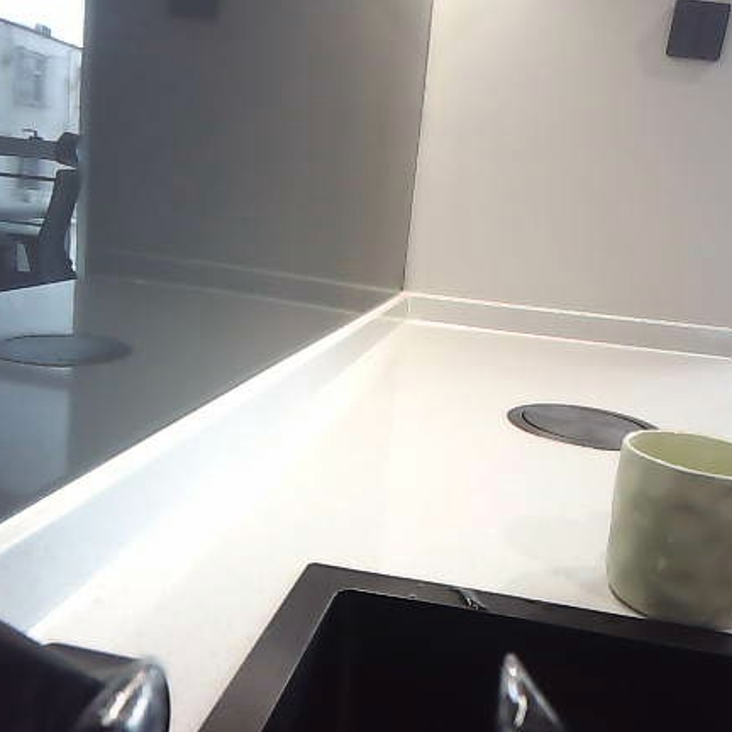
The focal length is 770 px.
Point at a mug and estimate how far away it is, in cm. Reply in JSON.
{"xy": [697, 497], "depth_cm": 41.9}
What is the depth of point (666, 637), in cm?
41.2
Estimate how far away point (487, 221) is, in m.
1.339
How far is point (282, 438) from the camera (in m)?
0.703
